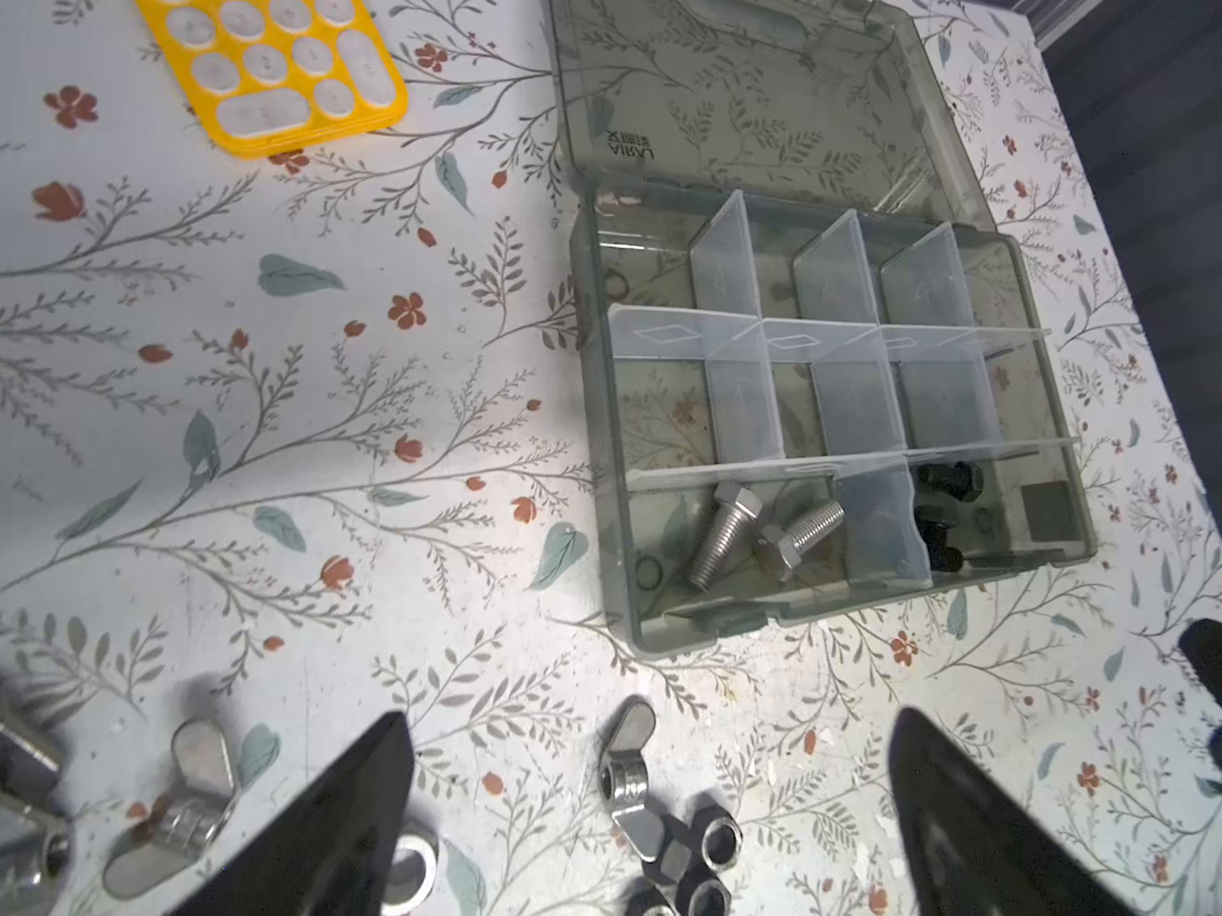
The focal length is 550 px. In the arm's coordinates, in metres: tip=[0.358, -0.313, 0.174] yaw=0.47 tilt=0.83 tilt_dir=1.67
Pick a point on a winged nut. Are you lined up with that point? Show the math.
Winged nut: at (633, 785)
Going straight down, the gripper lands at: (507, 662)
Error right in the image ≈ 0.052 m
Error up in the image ≈ -0.046 m
Image right, in the arm's axes = (cos(yaw), sin(yaw)) = (cos(0.47), sin(0.47)) = (0.892, 0.453)
Image up, in the arm's axes = (-sin(yaw), cos(yaw)) = (-0.453, 0.892)
Move = error right × image right + error up × image up = 0.052 × (0.892, 0.453) + (-0.046) × (-0.453, 0.892) = (0.067, -0.017) m
New position = tip + move = (0.358, -0.313) + (0.067, -0.017) = (0.425, -0.330) m
Distance to move = √(0.067² + (-0.017)²) = 0.069 m
Lined up (within 0.02 m)? 0.069 ≥ 0.02, so no
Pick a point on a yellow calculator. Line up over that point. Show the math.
Yellow calculator: at (266, 45)
Going straight down, the gripper lands at: (507, 662)
Error right in the image ≈ -0.123 m
Error up in the image ≈ 0.242 m
Image right, in the arm's axes = (cos(yaw), sin(yaw)) = (cos(0.47), sin(0.47)) = (0.892, 0.453)
Image up, in the arm's axes = (-sin(yaw), cos(yaw)) = (-0.453, 0.892)
Move = error right × image right + error up × image up = -0.123 × (0.892, 0.453) + 0.242 × (-0.453, 0.892) = (-0.219, 0.160) m
New position = tip + move = (0.358, -0.313) + (-0.219, 0.160) = (0.139, -0.153) m
Distance to move = √((-0.219)² + 0.160²) = 0.271 m
Already lined up (within 0.02 m)? 0.271 ≥ 0.02, so no
